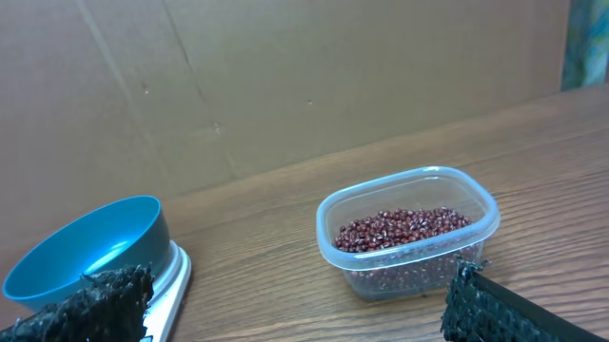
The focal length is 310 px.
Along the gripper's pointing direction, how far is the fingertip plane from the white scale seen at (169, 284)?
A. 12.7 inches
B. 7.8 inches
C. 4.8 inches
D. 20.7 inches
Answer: B
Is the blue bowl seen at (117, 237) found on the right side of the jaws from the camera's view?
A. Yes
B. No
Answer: B
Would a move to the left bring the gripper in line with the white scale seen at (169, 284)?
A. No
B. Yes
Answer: B
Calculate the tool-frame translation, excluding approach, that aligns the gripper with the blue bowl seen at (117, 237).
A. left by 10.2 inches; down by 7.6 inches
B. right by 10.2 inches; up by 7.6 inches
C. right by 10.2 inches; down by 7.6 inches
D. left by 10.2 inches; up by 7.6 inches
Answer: A
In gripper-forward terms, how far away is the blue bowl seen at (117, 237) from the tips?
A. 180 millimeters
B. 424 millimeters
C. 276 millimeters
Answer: C
